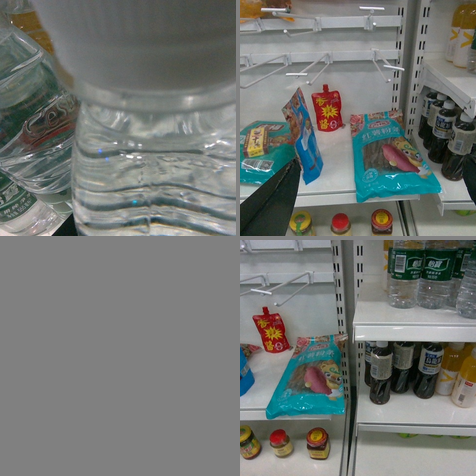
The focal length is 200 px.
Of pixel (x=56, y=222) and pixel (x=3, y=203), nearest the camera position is pixel (x=3, y=203).
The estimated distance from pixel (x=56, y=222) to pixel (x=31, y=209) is 5 cm.
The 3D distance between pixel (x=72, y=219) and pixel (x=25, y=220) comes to 12 cm.
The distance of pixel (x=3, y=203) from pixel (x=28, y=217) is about 3 cm.
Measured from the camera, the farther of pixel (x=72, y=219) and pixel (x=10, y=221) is pixel (x=10, y=221).
